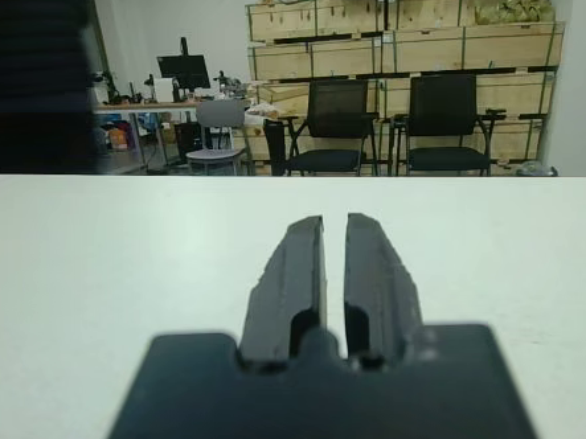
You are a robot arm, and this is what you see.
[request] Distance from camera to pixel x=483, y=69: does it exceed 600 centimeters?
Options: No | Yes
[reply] No
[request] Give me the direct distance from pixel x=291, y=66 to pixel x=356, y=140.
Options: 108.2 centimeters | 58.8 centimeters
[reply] 108.2 centimeters
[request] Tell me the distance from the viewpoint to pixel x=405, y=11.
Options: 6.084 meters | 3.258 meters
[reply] 3.258 meters
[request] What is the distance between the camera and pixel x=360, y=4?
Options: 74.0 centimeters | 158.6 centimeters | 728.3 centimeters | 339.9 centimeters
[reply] 339.9 centimeters
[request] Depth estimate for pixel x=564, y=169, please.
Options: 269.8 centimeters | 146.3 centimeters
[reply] 269.8 centimeters
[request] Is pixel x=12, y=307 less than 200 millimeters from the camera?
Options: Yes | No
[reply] No
